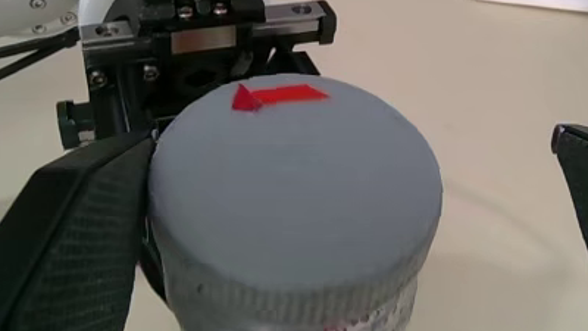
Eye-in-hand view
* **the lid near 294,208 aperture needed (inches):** 1.8
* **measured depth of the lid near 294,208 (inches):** 3.5
